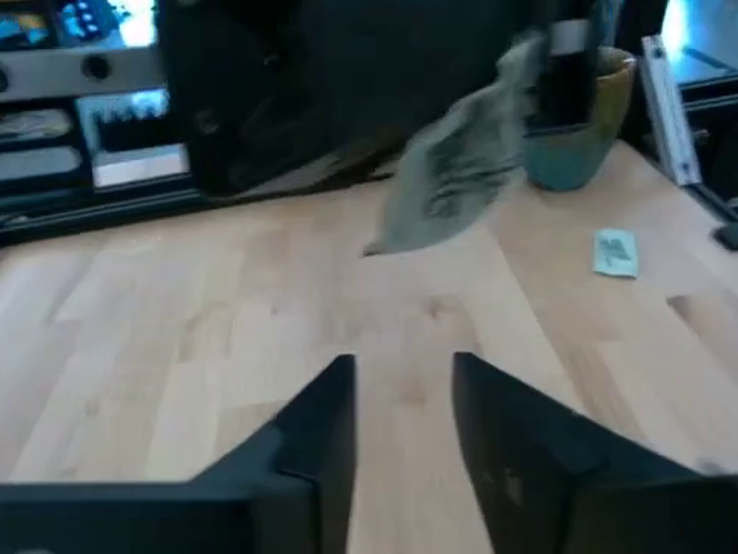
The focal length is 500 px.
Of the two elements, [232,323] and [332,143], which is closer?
[332,143]

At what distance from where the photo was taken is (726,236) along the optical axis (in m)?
0.399

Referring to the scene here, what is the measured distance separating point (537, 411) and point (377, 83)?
5.7 centimetres

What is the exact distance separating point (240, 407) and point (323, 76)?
29.3 centimetres

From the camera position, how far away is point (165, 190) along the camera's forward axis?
1.891ft

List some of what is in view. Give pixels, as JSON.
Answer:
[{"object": "crumpled sachet", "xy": [463, 159]}]

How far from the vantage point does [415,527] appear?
259 mm

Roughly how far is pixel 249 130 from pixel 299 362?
10.70 inches

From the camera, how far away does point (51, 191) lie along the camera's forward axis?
11.4 centimetres

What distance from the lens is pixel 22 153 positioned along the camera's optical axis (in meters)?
0.116

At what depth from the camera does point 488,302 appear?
0.384 meters

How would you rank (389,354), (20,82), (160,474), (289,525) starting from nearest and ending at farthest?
(289,525) < (20,82) < (160,474) < (389,354)

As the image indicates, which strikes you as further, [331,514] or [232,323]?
[232,323]

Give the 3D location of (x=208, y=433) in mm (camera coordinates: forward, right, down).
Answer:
(322, -106, 103)

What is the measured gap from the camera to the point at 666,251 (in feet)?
1.319

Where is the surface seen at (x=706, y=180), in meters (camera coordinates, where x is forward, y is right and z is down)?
(0.597, 0.399, -0.114)

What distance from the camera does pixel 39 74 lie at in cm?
10.6

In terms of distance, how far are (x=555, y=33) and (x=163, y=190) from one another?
519 millimetres
